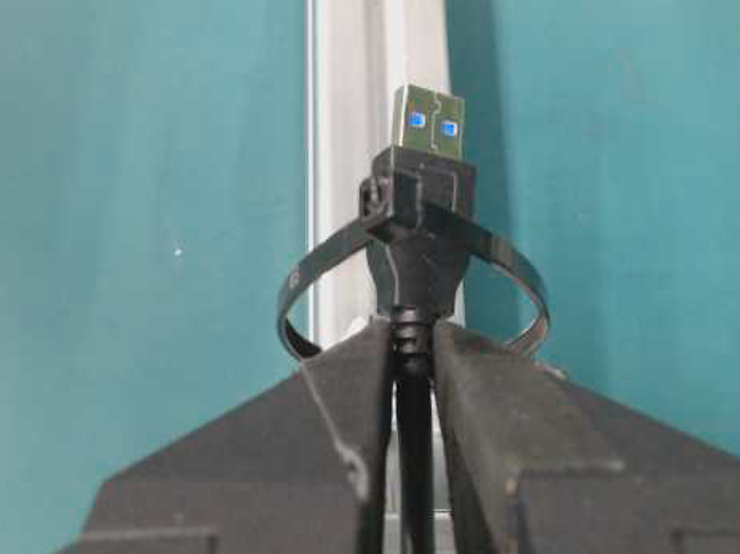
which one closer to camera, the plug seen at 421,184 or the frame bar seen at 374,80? plug
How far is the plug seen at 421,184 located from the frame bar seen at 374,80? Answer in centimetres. 8
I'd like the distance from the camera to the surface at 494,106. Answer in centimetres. 27
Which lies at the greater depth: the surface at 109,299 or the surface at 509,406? surface at 109,299
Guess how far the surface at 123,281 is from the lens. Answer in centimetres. 23
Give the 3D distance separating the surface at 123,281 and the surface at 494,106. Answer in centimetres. 10
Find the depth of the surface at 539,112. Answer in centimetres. 27
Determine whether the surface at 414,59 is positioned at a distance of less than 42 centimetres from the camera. Yes
